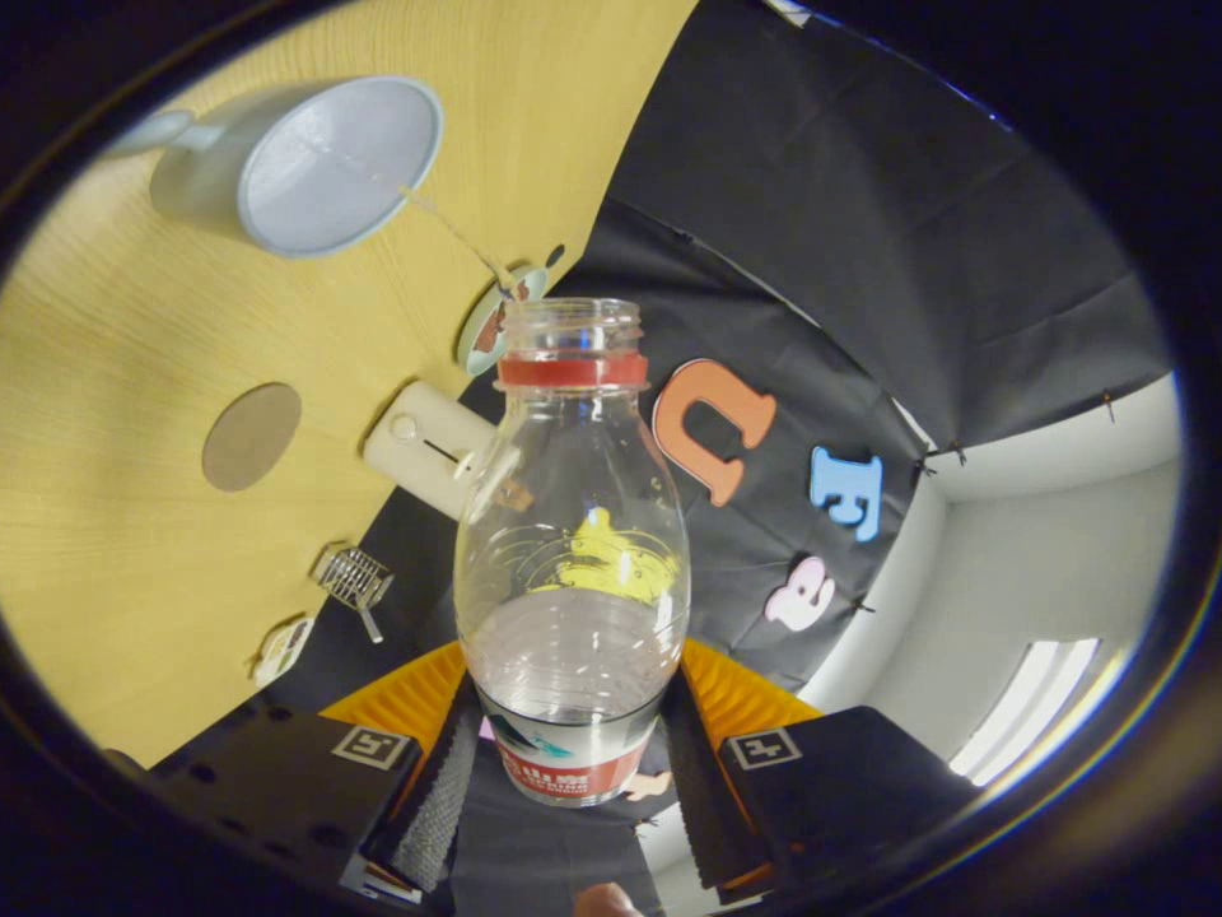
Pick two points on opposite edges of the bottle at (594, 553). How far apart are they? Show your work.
Physical size ≈ 5.7 cm
Opposite edges: (456, 553), (688, 553)
Size in the image = 688 - 456 = 232 px
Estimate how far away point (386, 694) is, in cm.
9.3
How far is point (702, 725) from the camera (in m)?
0.083
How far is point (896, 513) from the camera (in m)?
1.206
